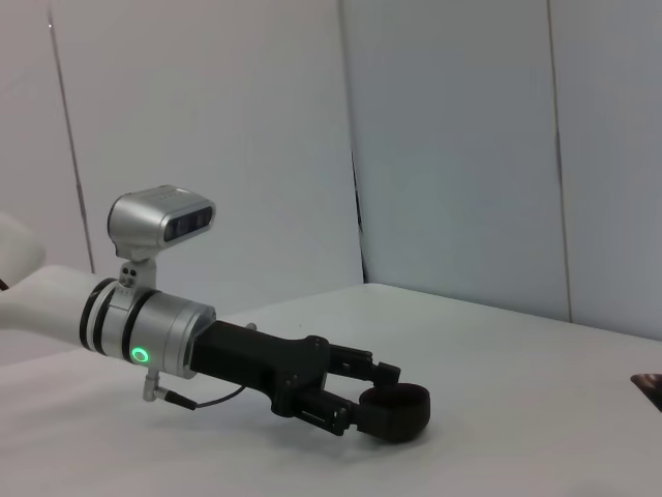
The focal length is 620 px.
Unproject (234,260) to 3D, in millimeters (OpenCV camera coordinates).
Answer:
(-148, 15, 894)

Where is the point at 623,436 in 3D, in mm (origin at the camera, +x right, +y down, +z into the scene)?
(192, 125, 425)

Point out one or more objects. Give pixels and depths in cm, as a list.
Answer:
- cup (399, 410): 43.1 cm

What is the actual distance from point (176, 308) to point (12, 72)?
449 mm

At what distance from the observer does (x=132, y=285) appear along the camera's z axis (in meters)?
0.445

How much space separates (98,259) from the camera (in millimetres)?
799

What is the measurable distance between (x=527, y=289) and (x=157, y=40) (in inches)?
21.66

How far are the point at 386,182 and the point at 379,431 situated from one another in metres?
0.546

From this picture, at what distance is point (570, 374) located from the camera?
54.5cm

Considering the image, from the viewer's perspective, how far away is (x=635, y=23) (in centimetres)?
56.2

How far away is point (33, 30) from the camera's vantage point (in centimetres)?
72.7

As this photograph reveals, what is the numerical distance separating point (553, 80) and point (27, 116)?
1.931 ft

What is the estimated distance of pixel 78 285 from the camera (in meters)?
0.450

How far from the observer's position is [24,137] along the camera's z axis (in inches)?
28.98

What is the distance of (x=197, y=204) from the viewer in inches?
18.05

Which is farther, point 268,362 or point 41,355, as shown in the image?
point 41,355

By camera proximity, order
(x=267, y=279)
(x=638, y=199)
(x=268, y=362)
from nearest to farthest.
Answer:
(x=268, y=362) → (x=638, y=199) → (x=267, y=279)

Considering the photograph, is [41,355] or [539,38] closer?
[539,38]
